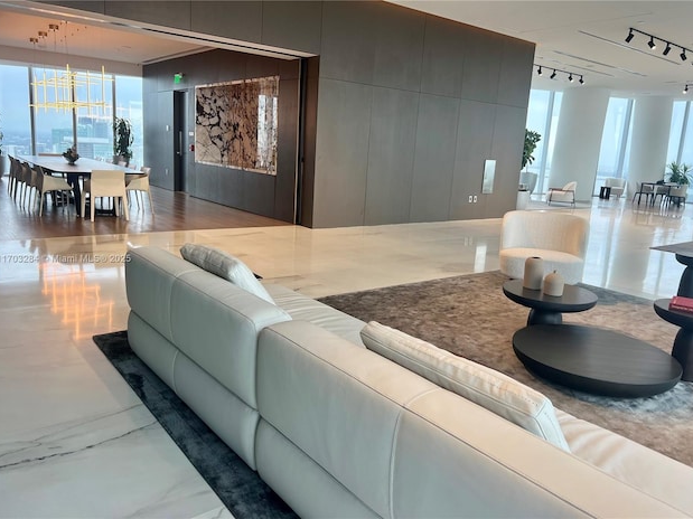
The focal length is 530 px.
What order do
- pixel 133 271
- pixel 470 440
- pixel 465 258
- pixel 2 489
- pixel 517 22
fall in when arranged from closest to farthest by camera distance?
pixel 470 440 → pixel 2 489 → pixel 133 271 → pixel 465 258 → pixel 517 22

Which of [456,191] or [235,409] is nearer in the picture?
[235,409]

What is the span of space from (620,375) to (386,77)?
745 centimetres

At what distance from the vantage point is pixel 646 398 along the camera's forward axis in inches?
119

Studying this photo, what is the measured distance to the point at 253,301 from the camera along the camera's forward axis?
2.16 meters

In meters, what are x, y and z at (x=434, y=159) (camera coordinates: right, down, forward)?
(1.71, -1.94, 10.19)

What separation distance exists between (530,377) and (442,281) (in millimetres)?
2390

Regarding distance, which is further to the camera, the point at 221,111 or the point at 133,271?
the point at 221,111

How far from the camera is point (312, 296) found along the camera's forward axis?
15.8 feet

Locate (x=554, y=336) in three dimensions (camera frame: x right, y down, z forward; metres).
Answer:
(1.30, 0.48, 3.28)

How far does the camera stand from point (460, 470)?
1203 millimetres

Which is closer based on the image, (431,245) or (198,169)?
(431,245)

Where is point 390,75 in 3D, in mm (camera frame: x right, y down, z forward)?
(760, -3207, 9157)

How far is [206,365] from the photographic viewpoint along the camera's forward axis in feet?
7.63

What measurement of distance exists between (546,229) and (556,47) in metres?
7.38

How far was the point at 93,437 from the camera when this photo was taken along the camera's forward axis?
2411 mm

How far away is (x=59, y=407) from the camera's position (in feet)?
8.75

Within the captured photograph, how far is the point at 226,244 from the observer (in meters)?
7.10

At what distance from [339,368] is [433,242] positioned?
6.74 meters

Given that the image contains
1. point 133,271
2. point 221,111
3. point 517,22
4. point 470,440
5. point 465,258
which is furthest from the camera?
point 221,111

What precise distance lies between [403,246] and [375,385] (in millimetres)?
6244

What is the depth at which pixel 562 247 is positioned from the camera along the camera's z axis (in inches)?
217

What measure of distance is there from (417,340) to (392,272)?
4269mm
